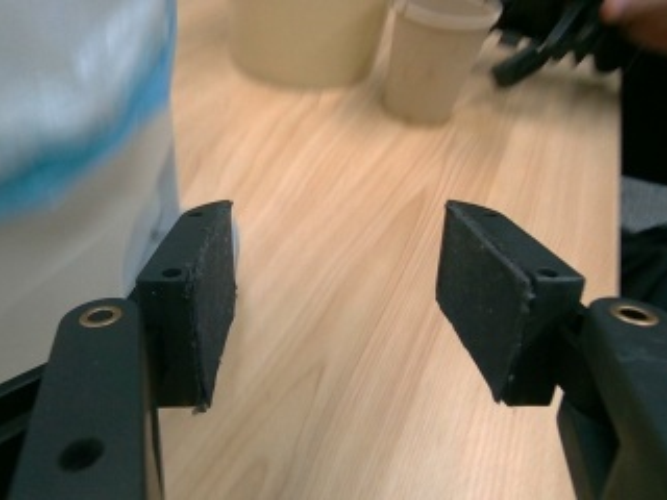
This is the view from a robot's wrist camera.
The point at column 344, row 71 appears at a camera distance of 37.7 cm.
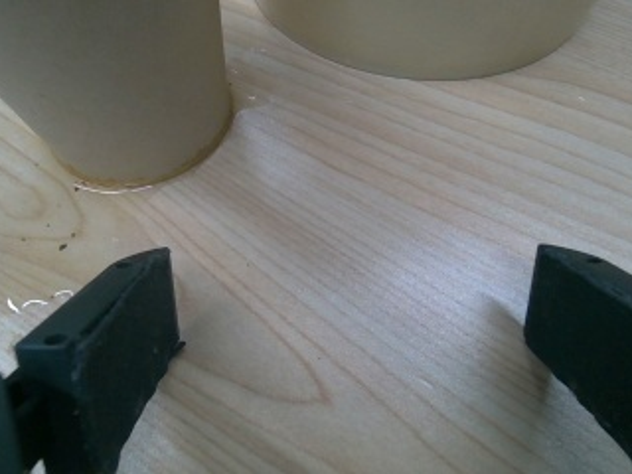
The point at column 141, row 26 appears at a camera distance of 8.4 cm.
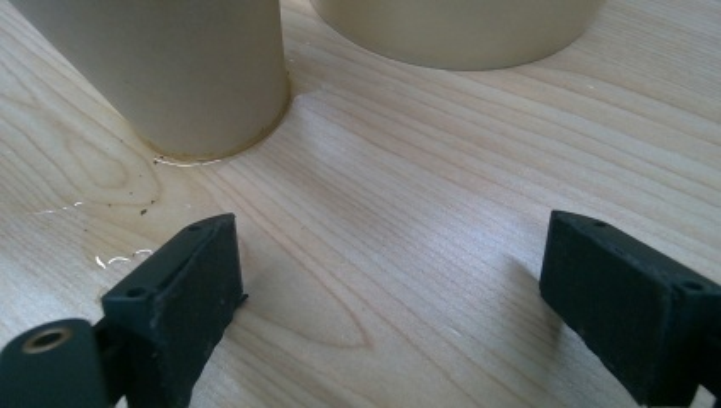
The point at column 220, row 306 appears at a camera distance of 7.5 cm.
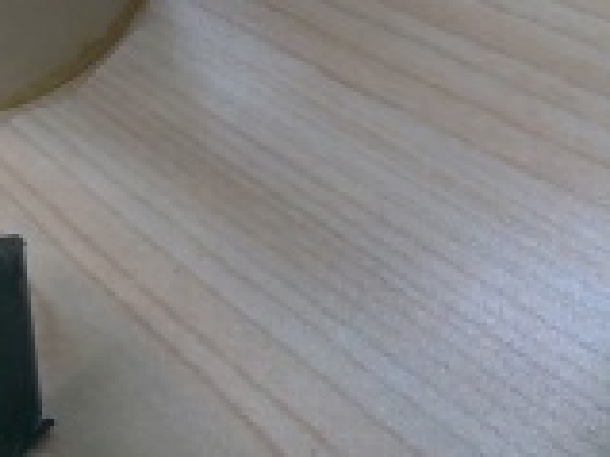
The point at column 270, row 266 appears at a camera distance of 11.0 cm.
